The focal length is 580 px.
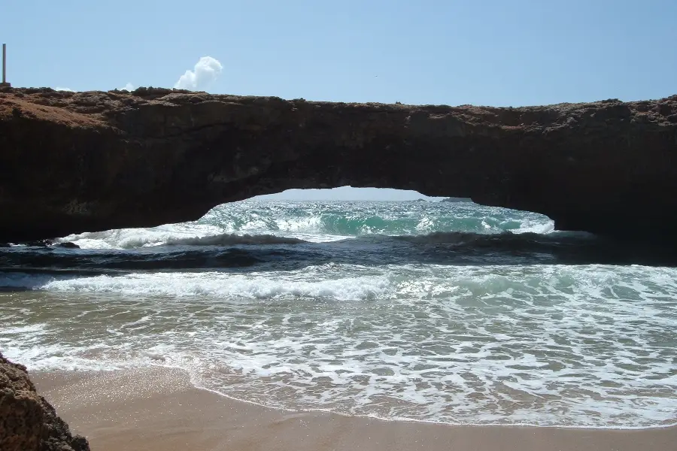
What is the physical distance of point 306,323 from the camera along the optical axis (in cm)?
679

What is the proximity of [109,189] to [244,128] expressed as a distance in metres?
3.20

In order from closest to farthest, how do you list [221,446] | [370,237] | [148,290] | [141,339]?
[221,446], [141,339], [148,290], [370,237]

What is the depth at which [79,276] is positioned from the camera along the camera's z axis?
10.4 meters

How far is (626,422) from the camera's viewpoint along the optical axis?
394 centimetres

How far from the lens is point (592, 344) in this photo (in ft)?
19.6

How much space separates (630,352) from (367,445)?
345 centimetres

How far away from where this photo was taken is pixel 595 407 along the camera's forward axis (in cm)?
418

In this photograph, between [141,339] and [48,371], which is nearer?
[48,371]

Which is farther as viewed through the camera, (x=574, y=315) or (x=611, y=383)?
(x=574, y=315)

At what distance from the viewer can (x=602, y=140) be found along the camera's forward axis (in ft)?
45.3

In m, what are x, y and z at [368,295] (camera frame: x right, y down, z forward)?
(0.44, 1.04, 8.68)

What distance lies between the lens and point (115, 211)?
496 inches

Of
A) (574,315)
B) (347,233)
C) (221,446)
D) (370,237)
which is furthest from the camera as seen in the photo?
(347,233)

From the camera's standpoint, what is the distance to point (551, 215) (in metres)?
16.6

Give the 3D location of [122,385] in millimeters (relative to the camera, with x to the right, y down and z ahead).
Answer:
(-1667, 1238, 4480)

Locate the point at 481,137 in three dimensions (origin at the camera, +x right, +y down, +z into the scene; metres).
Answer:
(3.45, -2.14, 14.09)

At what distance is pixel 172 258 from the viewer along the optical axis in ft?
42.6

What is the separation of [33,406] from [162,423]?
166cm

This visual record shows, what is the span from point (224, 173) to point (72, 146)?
11.3ft

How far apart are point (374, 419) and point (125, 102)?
10638 mm

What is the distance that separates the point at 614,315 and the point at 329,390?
4731 millimetres

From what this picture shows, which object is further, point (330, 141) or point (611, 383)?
point (330, 141)
